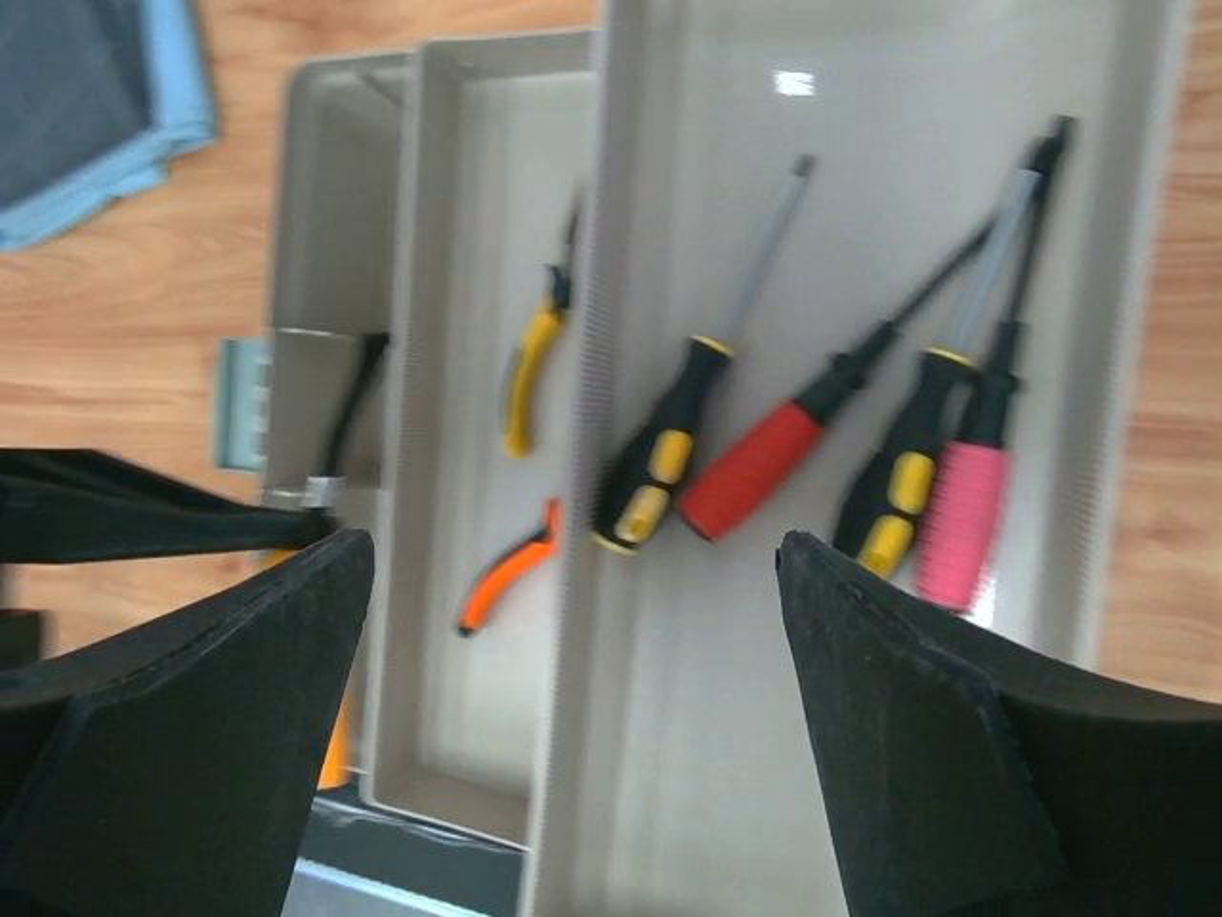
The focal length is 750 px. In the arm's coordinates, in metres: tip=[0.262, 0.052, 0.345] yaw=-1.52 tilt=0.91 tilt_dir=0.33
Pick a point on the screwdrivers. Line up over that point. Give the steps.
Screwdrivers: at (764, 461)
Spot straight below the gripper: (699, 506)
Error right in the image ≈ 0.022 m
Error up in the image ≈ 0.017 m
Image right, in the arm's axes = (cos(yaw), sin(yaw)) = (cos(-1.52), sin(-1.52)) = (0.051, -0.999)
Image up, in the arm's axes = (-sin(yaw), cos(yaw)) = (0.999, 0.051)
Move = error right × image right + error up × image up = 0.022 × (0.051, -0.999) + 0.017 × (0.999, 0.051) = (0.018, -0.021) m
Target = tip + move = (0.262, 0.052) + (0.018, -0.021) = (0.280, 0.031) m
Distance to move = √(0.018² + (-0.021)²) = 0.028 m
Already lined up (within 0.02 m)? 0.028 ≥ 0.02, so no
